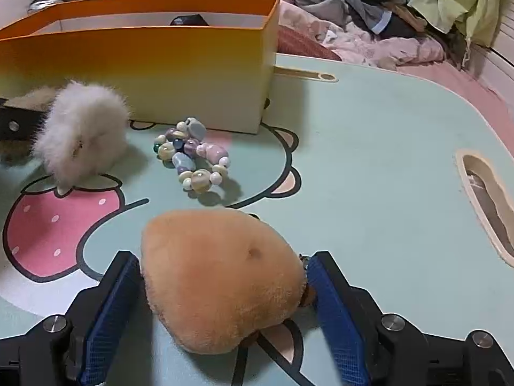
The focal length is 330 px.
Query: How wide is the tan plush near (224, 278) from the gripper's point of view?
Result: 2 in.
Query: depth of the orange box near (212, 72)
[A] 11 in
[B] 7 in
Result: B
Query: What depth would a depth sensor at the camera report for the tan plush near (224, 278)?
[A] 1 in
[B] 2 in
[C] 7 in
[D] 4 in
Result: D
